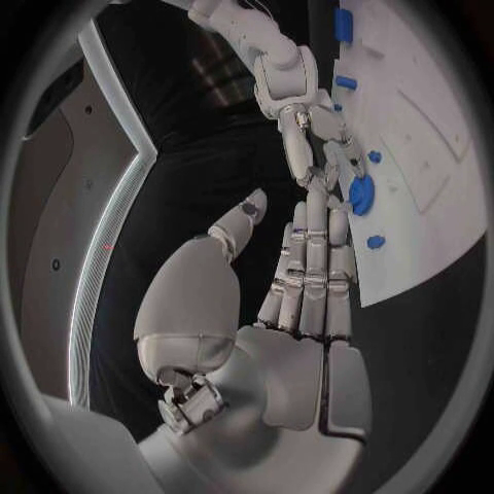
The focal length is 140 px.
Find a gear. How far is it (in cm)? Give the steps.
Location: (360, 193)
Edges: (361, 178), (361, 215)
Size in the image = 215 - 178 = 37 px
Physical size ≈ 5.0 cm
Depth = focal length * physical size / size in the image = 140 * 5.0 / 37 = 18.9 cm
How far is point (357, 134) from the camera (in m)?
0.178
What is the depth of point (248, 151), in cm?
103.8
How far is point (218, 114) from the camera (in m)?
1.137
